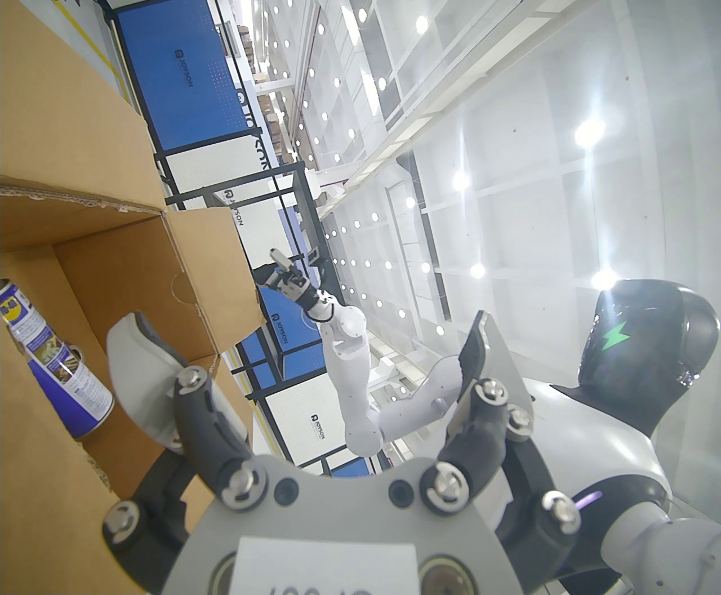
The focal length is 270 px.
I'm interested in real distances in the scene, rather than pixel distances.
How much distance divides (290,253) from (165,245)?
264.4 cm

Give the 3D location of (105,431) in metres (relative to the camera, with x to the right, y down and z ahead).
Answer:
(-0.267, 0.144, 0.283)

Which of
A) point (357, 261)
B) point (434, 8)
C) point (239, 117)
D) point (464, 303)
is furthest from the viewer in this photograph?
point (357, 261)

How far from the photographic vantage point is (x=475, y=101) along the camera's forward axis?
4247 millimetres

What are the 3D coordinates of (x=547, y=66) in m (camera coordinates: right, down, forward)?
(2.663, -3.102, 3.229)

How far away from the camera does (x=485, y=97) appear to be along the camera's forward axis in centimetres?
410.3

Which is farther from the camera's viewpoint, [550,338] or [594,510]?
[550,338]

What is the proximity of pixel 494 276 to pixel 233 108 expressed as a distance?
4.622 meters

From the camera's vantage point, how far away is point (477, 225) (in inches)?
189.98

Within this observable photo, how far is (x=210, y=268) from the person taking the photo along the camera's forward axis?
0.432 m

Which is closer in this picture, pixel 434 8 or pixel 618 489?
pixel 618 489

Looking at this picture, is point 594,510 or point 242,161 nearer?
point 594,510

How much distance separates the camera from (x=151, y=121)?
2477mm

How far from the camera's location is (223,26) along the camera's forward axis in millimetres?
2423

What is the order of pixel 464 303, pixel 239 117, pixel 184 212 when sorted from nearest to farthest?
pixel 184 212, pixel 239 117, pixel 464 303

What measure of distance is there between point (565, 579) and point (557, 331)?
4.894m

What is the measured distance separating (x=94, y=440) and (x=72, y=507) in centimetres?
23.6

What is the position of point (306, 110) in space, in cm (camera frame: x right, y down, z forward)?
(-106.0, -537.8, 738.6)

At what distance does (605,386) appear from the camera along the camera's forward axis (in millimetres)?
420

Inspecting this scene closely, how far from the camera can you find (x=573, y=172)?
3.400m

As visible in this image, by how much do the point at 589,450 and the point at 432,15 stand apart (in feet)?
18.996

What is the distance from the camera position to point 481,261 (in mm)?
4957

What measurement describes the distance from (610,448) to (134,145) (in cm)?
68.7
